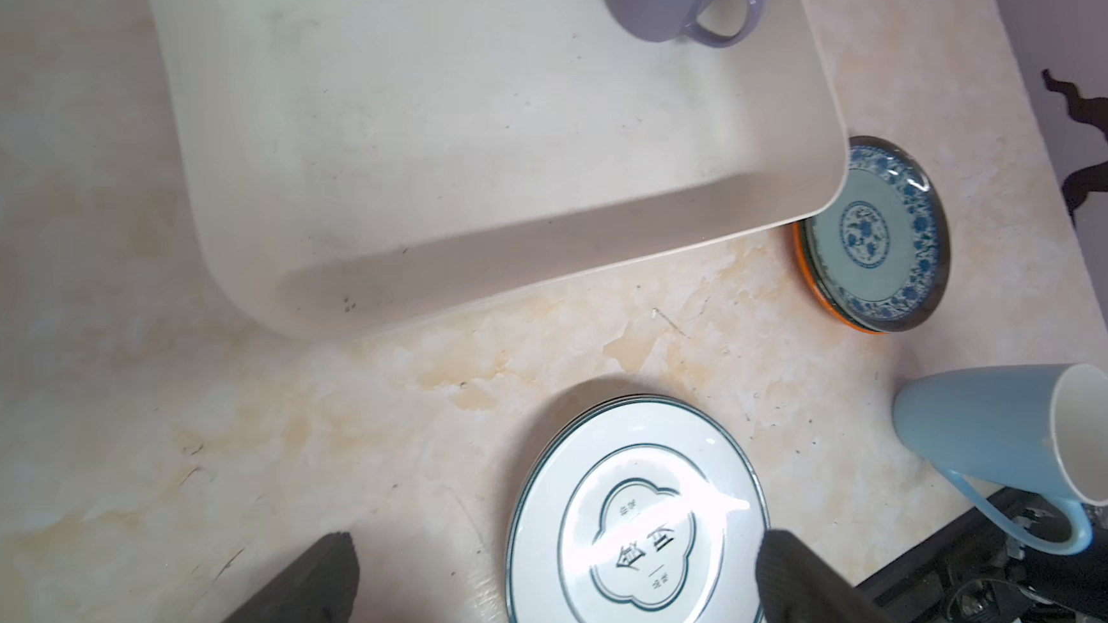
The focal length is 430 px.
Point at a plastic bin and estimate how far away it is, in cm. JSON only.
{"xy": [397, 149], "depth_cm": 27.2}
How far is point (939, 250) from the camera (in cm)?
36.7
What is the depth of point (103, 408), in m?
0.22
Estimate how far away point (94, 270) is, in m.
0.22
